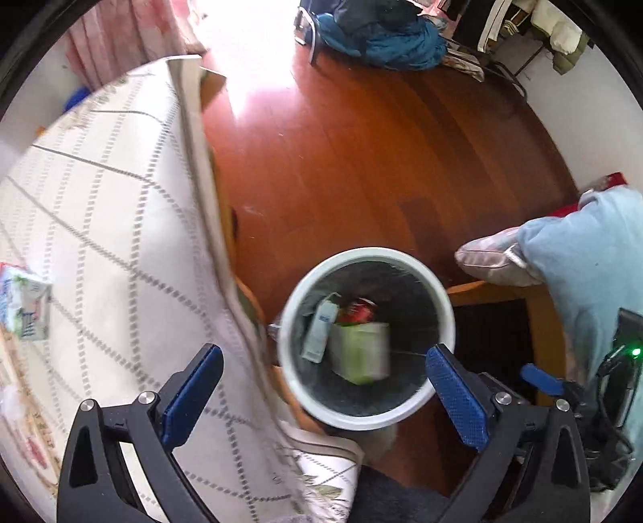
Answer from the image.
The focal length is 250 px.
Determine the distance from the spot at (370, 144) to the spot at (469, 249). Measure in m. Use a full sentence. Taking depth into account, the spot at (370, 144) and the spot at (469, 249) are 0.465 m apart.
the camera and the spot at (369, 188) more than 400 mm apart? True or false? True.
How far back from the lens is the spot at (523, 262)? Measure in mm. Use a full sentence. Looking through the camera, the spot at (523, 262) is about 272 mm away.
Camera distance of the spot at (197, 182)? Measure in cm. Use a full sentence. Relative to the camera, the spot at (197, 182) sits at a depth of 19.8 cm.
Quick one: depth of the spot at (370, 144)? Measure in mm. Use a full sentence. The range from the camera to the spot at (370, 144) is 684 mm.
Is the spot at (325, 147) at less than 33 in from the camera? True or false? True.
